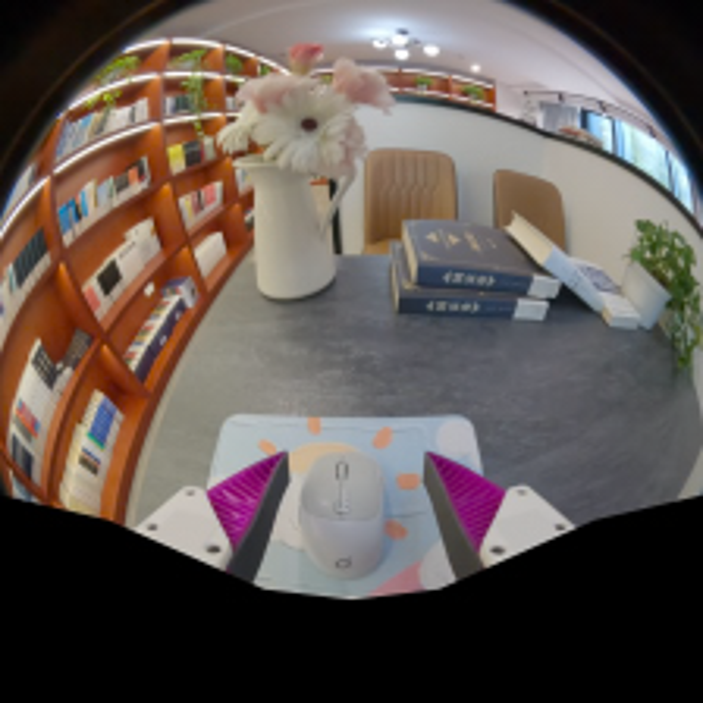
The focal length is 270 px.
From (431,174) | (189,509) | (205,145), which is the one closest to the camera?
(189,509)

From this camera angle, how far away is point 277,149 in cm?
21.5

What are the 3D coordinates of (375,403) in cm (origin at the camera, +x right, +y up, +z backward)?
(2.3, -5.2, -27.1)

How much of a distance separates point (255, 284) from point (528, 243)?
18.07 inches

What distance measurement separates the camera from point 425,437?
0.239 m

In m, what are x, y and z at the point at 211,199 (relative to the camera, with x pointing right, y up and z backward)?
(-1.087, 1.172, -1.677)

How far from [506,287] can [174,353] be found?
1.565 meters

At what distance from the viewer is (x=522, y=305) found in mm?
334

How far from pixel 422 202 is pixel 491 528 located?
4.044 ft

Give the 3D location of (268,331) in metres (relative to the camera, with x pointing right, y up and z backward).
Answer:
(-0.112, 0.026, -0.354)

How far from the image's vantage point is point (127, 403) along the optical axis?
1047mm

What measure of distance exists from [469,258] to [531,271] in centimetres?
10.3

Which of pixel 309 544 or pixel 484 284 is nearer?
pixel 309 544

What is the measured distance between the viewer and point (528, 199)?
0.774m

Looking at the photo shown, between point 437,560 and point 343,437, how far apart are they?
0.142 m

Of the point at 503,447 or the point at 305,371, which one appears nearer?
the point at 503,447

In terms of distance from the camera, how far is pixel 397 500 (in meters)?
0.201

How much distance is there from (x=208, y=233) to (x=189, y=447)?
2263 millimetres

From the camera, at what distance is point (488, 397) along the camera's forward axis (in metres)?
0.266

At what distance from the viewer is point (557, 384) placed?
0.266m

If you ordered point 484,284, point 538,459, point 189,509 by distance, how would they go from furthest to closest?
1. point 484,284
2. point 538,459
3. point 189,509

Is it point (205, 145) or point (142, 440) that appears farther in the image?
point (205, 145)

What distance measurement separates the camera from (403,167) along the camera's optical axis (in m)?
0.966
